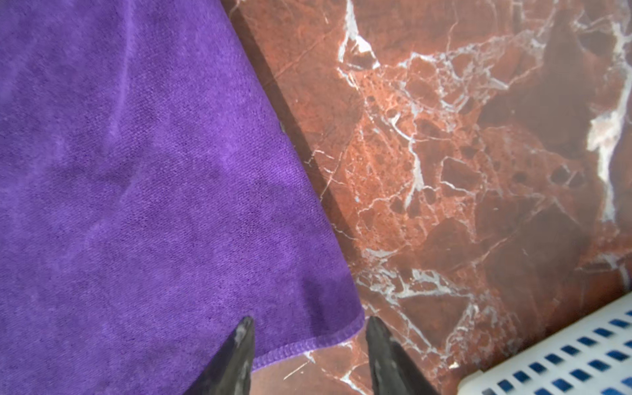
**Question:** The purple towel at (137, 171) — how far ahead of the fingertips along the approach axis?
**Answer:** Approximately 5.3 cm

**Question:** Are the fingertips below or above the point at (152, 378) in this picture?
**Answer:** Above

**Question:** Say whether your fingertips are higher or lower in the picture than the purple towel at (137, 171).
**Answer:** Lower

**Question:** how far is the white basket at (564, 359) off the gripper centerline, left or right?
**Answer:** Right: 15.2 cm

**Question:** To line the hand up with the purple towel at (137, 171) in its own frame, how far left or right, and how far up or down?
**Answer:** Left: 9.0 cm / up: 4.6 cm

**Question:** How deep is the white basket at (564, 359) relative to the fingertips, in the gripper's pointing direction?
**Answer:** Approximately 1.4 cm

